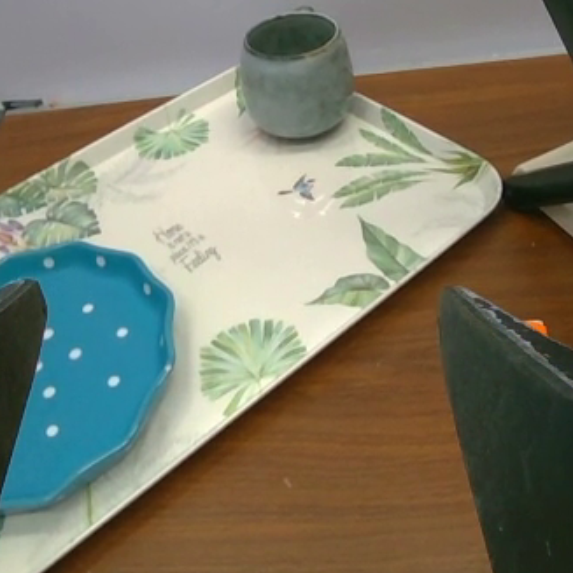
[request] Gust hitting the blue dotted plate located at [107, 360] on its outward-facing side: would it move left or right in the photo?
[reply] right
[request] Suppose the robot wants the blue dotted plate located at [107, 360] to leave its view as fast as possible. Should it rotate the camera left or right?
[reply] right
